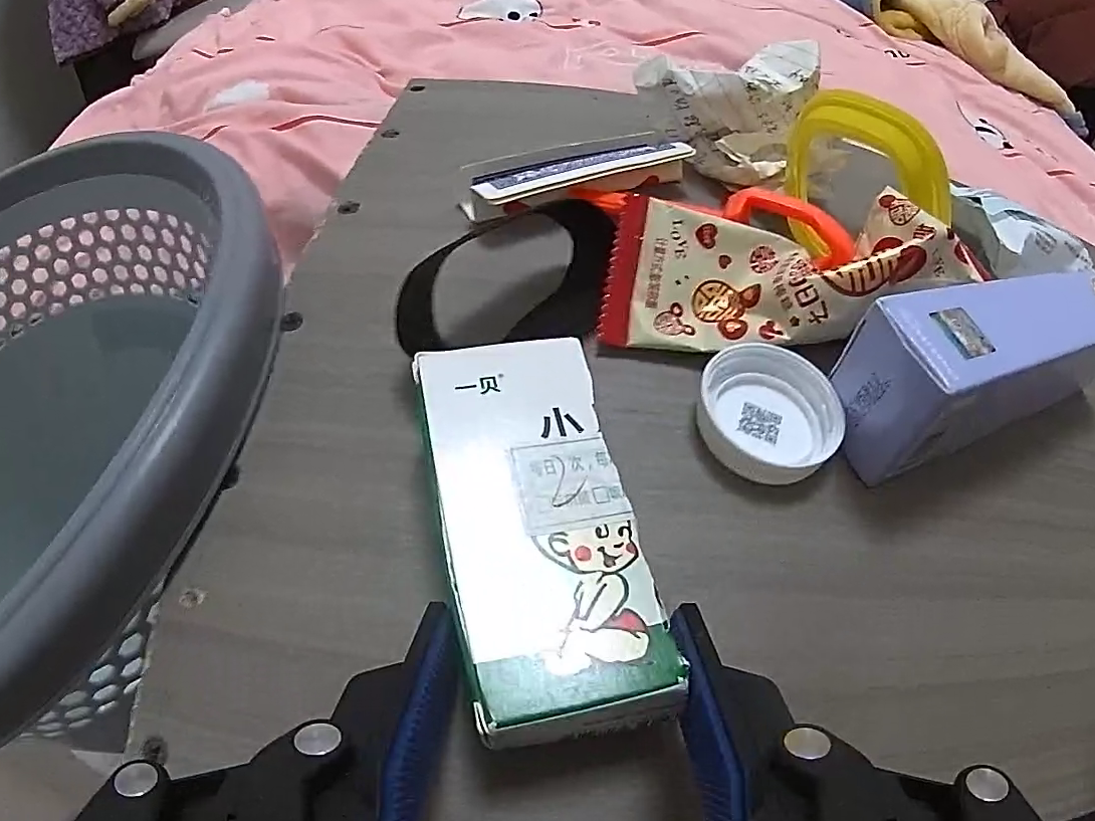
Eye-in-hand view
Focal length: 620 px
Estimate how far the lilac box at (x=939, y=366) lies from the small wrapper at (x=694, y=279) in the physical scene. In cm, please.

7.7 cm

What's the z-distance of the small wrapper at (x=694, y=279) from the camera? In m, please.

0.174 m

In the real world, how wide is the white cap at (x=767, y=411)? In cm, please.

4.1 cm

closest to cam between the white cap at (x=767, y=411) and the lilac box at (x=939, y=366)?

the lilac box

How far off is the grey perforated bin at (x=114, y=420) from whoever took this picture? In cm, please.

30.6 cm

